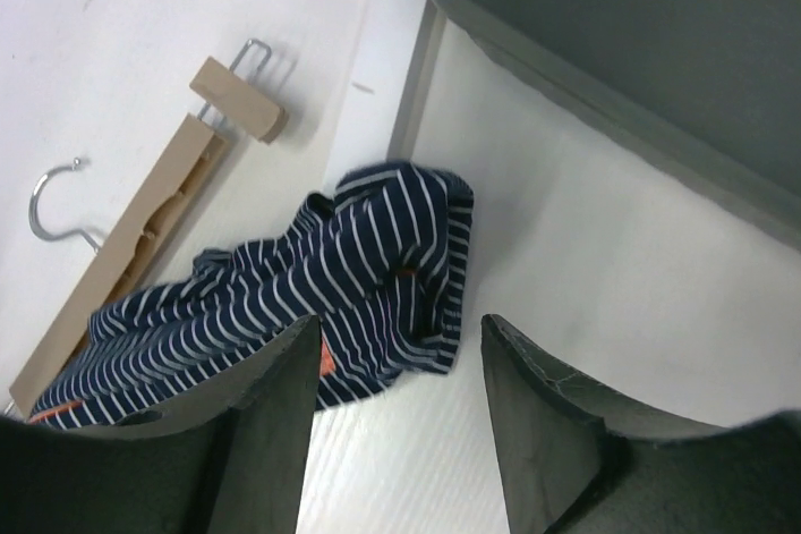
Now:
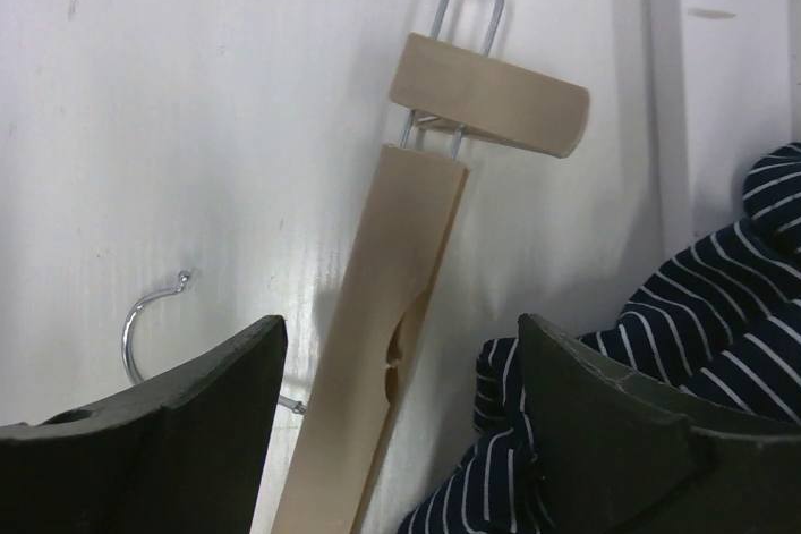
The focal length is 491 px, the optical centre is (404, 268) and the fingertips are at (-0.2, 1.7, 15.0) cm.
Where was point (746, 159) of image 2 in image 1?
[354, 170]
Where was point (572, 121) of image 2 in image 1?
[265, 120]
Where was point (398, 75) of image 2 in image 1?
[197, 76]
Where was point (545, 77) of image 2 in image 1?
[262, 96]
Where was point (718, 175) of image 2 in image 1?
[337, 177]
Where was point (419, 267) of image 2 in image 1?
[174, 182]
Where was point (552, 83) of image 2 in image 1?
[264, 99]
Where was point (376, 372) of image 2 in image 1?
[135, 235]
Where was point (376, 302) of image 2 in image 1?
[148, 198]
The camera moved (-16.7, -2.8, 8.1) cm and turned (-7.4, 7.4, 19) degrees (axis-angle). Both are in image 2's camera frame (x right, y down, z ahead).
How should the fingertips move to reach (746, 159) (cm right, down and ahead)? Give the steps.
Same point in image 1: (354, 170)
Lens distortion: small
With the camera's turn undone = (354, 170) rotated by (7.4, -7.4, -19) degrees = (245, 134)
Disparity in x = 245 - 746 = -501 px
Pixels from centre = 245 - 404 = -159 px
Depth = (focal length * move right - pixels from centre * move ahead) / disparity = (491 * (-16.7) - (-159) * 8.1) / (-501) = (-8199.7 - (-1287.9)) / (-501) = -6911.8 / (-501) = 13.8 cm
Right of the camera = (x - centre x) * depth / focal length = (746 - 404) * 13.8 / 491 = 9.6 cm
Down from the camera = (y - centre y) * depth / focal length = (159 - 268) * 13.8 / 491 = -3.1 cm
Offset = (right, down, depth) - fingertips = (9.6, -3.1, 13.8) - (-0.2, 1.7, 15.0) = (9.8, -4.8, -1.2) cm
Between the fingers? no
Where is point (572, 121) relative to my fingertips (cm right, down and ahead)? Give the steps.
Same point in image 1: (265, 120)
Lens distortion: small
With the camera's turn undone = (265, 120) rotated by (7.4, -7.4, -19) degrees = (130, 110)
Disparity in x = 130 - 572 = -442 px
Pixels from centre = 130 - 404 = -274 px
Depth = (focal length * move right - pixels from centre * move ahead) / disparity = (491 * (-16.7) - (-274) * 8.1) / (-442) = (-8199.7 - (-2219.4)) / (-442) = -5980.3 / (-442) = 13.5 cm
Right of the camera = (x - centre x) * depth / focal length = (572 - 404) * 13.5 / 491 = 4.6 cm
Down from the camera = (y - centre y) * depth / focal length = (121 - 268) * 13.5 / 491 = -4.0 cm
Offset = (right, down, depth) - fingertips = (4.6, -4.0, 13.5) - (-0.2, 1.7, 15.0) = (4.8, -5.7, -1.5) cm
Between the fingers? no
